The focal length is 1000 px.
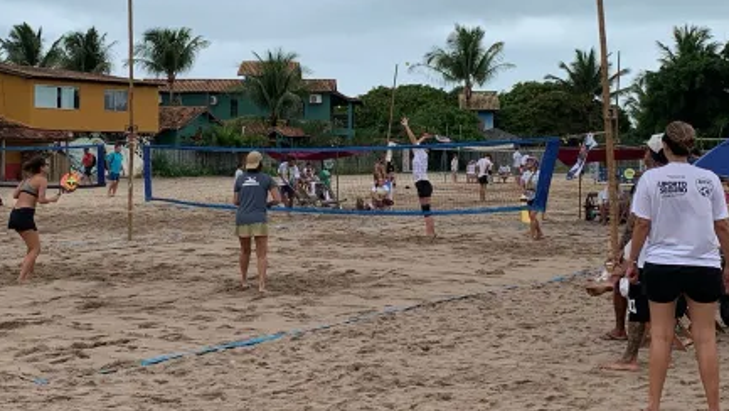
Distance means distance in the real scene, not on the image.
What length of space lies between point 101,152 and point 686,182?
30966 millimetres

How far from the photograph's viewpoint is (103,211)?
68.1 feet

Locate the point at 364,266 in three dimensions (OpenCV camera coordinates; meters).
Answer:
(0.00, 0.67, 11.11)

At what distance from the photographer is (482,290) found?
929cm

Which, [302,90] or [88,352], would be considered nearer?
[88,352]

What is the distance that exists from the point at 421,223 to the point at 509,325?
10102 mm

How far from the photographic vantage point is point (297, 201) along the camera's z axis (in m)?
20.9

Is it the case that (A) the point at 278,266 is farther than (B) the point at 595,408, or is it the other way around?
(A) the point at 278,266

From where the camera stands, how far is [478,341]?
690 cm

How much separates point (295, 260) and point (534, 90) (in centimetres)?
4857

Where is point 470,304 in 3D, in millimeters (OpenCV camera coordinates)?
(891, 825, 8505)

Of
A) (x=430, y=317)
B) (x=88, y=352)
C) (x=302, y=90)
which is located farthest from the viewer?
(x=302, y=90)

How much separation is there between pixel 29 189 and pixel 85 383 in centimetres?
451

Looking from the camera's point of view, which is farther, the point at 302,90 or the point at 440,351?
the point at 302,90

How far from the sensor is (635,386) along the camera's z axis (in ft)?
18.3

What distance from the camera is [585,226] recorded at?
56.5 ft

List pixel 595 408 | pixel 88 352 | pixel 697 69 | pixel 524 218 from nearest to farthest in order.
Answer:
pixel 595 408 → pixel 88 352 → pixel 524 218 → pixel 697 69

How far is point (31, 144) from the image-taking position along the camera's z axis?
35752mm

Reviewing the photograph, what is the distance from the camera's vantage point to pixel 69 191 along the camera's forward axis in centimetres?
2920

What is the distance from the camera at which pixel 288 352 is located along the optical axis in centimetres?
648

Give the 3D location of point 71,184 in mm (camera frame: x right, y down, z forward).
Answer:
(-7139, -516, 24436)

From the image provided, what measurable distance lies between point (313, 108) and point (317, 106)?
24 centimetres

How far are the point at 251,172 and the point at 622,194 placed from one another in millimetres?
13766
